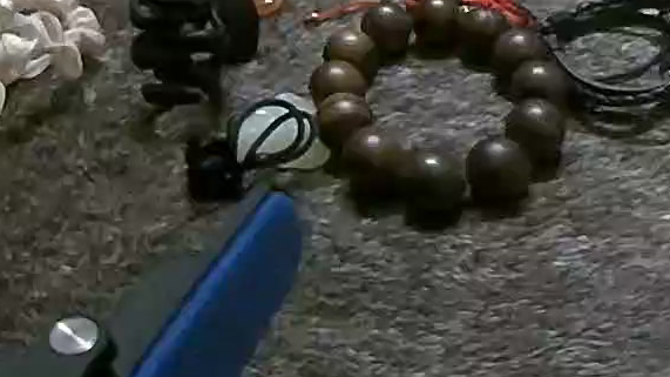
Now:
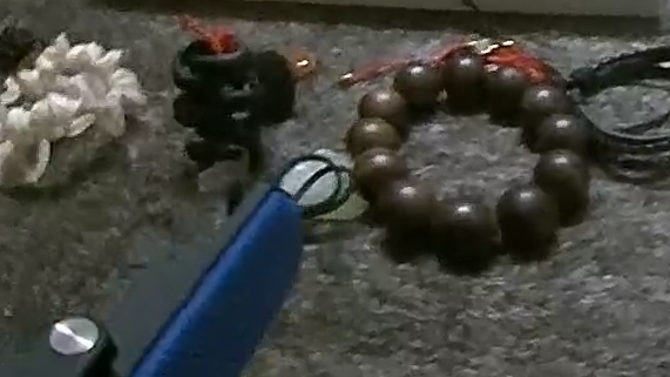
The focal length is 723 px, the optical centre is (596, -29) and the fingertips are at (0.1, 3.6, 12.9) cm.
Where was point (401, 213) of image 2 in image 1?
[366, 163]
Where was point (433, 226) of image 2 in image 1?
[399, 177]
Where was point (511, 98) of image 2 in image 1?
[484, 42]
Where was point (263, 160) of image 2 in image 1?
[223, 103]
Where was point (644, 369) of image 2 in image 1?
[620, 339]
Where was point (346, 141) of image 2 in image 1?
[310, 85]
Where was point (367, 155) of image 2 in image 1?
[331, 101]
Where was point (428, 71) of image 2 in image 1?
[399, 11]
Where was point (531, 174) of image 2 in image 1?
[503, 125]
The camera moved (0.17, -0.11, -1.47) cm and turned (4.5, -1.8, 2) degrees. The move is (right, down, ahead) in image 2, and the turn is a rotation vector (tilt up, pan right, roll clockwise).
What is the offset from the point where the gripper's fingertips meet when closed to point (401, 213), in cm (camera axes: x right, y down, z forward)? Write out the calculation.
Same point in image 1: (366, 163)
Lens distortion: too large to triangulate
Estimated depth: about 21.0 cm
Right of the camera: about -6.0 cm
Down from the camera: about 7.5 cm
From the fingertips = (right, down, depth) - fingertips = (-6.0, 7.5, 21.0) - (0.1, 3.6, 12.9) = (-6.1, 3.9, 8.1) cm
Between the fingers? no
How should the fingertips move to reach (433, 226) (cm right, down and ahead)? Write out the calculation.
Same point in image 1: (399, 177)
Lens distortion: too large to triangulate
Estimated depth: about 20.9 cm
Right of the camera: about -5.0 cm
Down from the camera: about 7.8 cm
From the fingertips = (right, down, depth) - fingertips = (-5.0, 7.8, 20.9) - (0.1, 3.6, 12.9) = (-5.1, 4.2, 8.0) cm
Between the fingers? no
